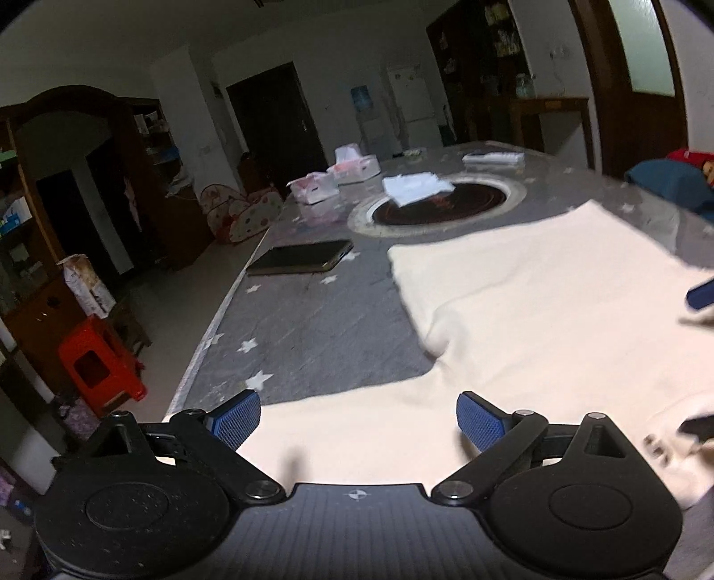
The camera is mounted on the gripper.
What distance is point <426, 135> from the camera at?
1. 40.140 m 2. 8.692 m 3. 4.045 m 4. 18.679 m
3
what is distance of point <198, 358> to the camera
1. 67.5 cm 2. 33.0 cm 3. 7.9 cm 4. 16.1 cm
2
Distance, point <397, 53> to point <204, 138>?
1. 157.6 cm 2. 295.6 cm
2
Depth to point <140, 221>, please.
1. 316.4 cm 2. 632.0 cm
1
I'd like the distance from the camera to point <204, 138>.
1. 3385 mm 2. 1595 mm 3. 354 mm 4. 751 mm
1
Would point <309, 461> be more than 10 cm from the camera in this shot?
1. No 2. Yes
2
